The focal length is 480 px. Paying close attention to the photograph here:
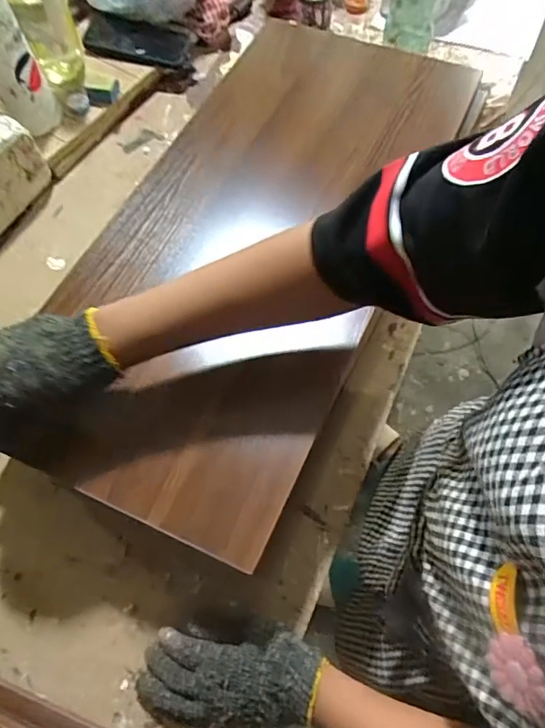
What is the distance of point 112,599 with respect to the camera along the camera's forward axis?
1.621 feet

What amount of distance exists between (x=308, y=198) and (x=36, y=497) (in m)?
0.509

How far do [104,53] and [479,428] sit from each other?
0.951 m

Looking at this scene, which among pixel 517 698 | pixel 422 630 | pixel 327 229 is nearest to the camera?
pixel 517 698

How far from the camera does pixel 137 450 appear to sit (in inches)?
18.96

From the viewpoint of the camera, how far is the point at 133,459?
0.479 meters

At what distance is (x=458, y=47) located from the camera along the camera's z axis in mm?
919

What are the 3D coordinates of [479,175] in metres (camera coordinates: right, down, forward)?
(0.115, -0.103, 0.275)

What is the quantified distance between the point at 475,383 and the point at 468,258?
1.320 metres

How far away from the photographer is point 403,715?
0.370 metres

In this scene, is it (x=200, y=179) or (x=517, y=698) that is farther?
(x=200, y=179)

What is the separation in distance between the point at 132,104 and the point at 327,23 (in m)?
0.421

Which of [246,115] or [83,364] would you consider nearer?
[83,364]

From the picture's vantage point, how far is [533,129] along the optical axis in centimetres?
25.1

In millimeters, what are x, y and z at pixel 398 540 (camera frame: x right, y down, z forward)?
(160, 226, 590)

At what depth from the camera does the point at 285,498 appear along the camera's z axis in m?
0.406

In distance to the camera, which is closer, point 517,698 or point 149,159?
point 517,698

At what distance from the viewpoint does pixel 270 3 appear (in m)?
1.033

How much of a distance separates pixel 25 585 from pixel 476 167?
0.562 meters

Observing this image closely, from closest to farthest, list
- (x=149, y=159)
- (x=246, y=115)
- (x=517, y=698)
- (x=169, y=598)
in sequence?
(x=517, y=698)
(x=169, y=598)
(x=246, y=115)
(x=149, y=159)

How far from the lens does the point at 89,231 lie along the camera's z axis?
740 millimetres

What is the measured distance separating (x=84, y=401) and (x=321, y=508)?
0.271m

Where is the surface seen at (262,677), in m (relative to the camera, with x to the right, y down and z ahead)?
(-0.009, 0.278, 0.403)
